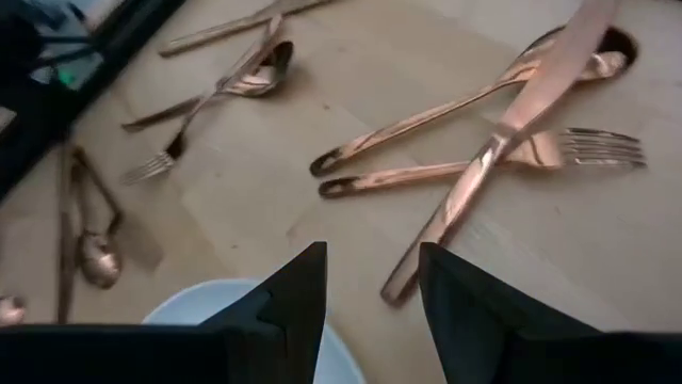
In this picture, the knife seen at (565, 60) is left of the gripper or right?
right
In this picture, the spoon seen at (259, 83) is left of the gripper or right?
left
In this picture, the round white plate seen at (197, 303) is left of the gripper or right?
left
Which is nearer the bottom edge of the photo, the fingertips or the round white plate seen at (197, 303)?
The round white plate seen at (197, 303).
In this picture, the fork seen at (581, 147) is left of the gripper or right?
right
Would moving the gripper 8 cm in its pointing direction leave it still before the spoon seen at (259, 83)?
Yes.
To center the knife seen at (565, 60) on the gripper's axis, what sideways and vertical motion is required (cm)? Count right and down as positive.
(11.6, -5.9)
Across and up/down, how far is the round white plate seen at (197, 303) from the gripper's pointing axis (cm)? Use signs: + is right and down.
(-10.2, 8.6)
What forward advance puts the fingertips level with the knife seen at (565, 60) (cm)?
11.3
